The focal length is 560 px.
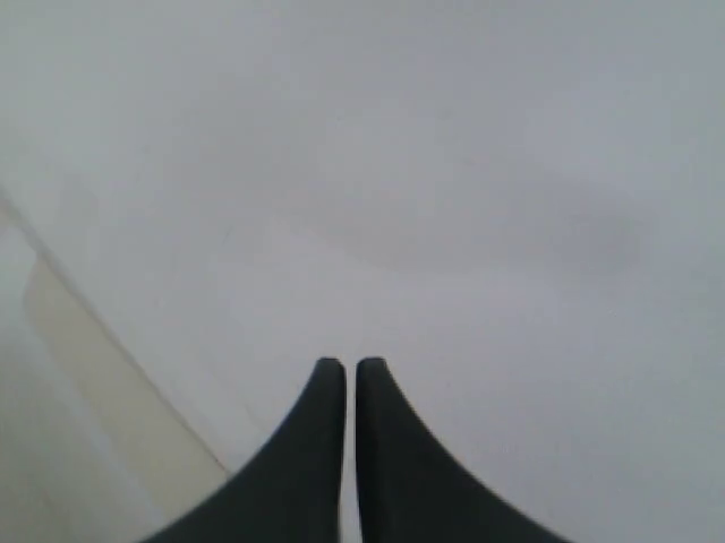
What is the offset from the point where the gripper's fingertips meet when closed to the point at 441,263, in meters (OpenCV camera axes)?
(0.032, -0.026, 0.097)

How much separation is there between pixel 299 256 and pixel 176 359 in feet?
0.371

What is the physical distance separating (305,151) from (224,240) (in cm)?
6.7

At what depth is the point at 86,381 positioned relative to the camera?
1.023 feet

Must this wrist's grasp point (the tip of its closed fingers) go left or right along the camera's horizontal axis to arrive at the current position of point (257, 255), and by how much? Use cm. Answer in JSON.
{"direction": "left", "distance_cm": 4.8}

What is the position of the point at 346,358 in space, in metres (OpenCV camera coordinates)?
(-0.007, 0.050, 0.254)

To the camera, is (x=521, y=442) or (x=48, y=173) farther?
(x=48, y=173)

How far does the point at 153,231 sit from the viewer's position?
0.295 meters

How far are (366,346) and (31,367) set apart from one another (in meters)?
0.188

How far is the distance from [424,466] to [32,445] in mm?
268

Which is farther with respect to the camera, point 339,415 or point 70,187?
point 70,187

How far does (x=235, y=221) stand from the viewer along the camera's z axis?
26.5 cm

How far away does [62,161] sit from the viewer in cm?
31.7

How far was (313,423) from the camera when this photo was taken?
0.087 meters

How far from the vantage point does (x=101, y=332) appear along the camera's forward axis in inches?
13.33

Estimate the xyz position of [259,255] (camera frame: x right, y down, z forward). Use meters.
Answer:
(-0.048, 0.003, 0.263)

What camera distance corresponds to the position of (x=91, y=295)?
13.23 inches

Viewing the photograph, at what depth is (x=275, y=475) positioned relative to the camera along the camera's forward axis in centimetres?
7.3

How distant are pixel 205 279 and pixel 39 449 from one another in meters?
0.114

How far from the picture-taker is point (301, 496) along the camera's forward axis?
0.068 m

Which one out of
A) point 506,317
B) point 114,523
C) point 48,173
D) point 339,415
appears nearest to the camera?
point 339,415

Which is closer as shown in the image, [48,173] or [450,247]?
[450,247]

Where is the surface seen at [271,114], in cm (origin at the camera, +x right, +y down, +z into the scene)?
(-3.8, -5.7, 23.9)

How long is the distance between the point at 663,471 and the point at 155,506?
232 millimetres

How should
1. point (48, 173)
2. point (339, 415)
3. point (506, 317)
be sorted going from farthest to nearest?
1. point (48, 173)
2. point (506, 317)
3. point (339, 415)

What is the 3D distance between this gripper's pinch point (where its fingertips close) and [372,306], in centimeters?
12.0

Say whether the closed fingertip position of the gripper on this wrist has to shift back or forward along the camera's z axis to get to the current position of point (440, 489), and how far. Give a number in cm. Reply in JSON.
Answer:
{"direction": "back", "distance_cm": 5.0}
